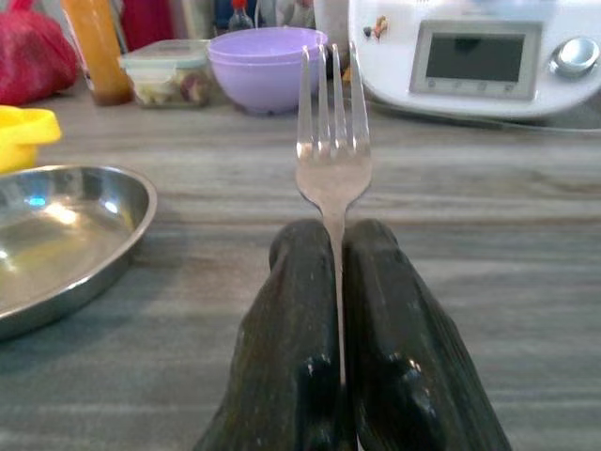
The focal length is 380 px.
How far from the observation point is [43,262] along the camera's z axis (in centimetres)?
22.9

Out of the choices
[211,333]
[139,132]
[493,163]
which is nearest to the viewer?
[211,333]

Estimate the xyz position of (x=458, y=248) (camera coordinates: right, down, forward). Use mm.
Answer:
(97, 18, 232)

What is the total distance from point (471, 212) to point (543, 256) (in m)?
0.055

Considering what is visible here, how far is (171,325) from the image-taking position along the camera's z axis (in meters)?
0.187

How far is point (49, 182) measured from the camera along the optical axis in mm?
260

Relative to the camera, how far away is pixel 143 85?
1.539ft

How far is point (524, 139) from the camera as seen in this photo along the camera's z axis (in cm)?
37.6

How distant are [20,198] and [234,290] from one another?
0.165 m

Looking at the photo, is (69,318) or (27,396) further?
(69,318)

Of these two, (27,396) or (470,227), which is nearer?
(27,396)

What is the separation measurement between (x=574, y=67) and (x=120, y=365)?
1.430 ft

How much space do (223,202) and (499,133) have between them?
29.0 cm

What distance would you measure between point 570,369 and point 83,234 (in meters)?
0.271

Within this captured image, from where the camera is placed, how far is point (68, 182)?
0.261m

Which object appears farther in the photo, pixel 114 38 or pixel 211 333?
pixel 114 38

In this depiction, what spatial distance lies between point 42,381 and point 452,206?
258 mm

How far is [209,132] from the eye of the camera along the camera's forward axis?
16.62 inches

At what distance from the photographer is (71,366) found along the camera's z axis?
0.551ft

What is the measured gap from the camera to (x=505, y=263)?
0.719 feet

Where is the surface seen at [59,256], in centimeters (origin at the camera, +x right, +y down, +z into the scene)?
(-14.6, 2.3, 23.2)

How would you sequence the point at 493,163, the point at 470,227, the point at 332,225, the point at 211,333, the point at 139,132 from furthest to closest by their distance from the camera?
the point at 139,132 → the point at 493,163 → the point at 470,227 → the point at 211,333 → the point at 332,225

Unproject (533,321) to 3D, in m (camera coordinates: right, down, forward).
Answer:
(0.112, 0.049, 0.182)
